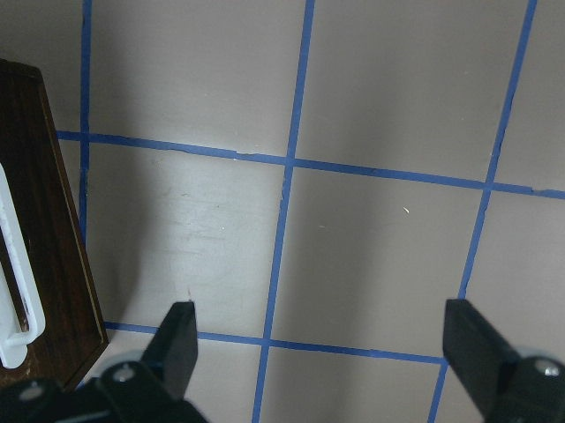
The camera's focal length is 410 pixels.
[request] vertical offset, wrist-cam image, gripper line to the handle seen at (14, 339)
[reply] Down: 0.106 m.
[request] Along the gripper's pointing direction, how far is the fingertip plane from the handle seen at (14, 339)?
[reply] About 0.160 m.
